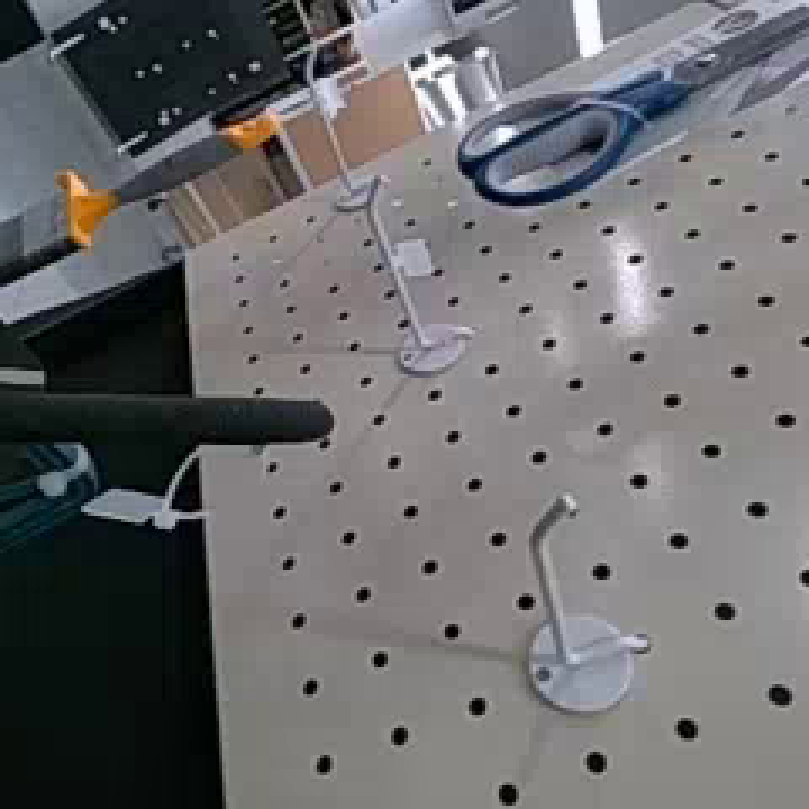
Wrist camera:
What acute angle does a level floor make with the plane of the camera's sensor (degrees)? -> 45°
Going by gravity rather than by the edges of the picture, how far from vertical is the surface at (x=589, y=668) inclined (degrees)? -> 87°
